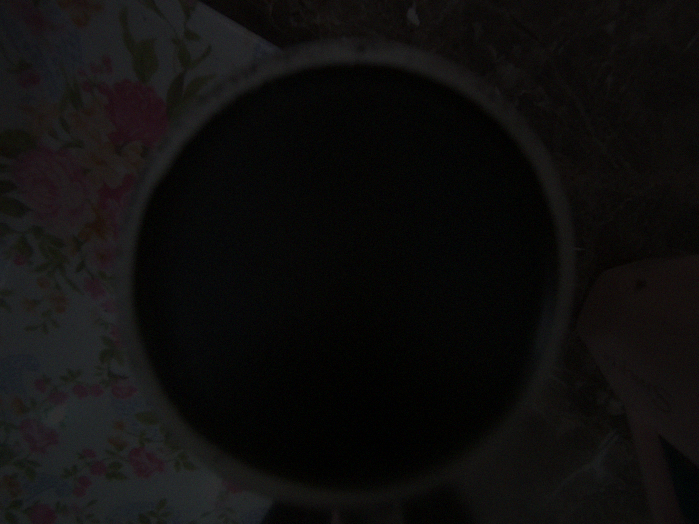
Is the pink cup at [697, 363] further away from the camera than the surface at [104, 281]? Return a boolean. false
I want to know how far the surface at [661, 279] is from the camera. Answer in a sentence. The camera is 12.0 centimeters from the surface at [661, 279].
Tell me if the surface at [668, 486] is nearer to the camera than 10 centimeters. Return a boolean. false
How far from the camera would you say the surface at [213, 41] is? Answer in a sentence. It's 12.3 centimeters away.
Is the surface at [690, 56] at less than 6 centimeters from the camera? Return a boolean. false
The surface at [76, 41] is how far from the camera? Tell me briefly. Around 12.4 centimeters.
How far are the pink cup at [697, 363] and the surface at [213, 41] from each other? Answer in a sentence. My estimate is 21.7 centimeters.
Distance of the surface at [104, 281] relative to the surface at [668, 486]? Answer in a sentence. I'd say 27.6 centimeters.
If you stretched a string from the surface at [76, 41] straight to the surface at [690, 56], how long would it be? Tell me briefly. Best guess: 27.8 centimeters.
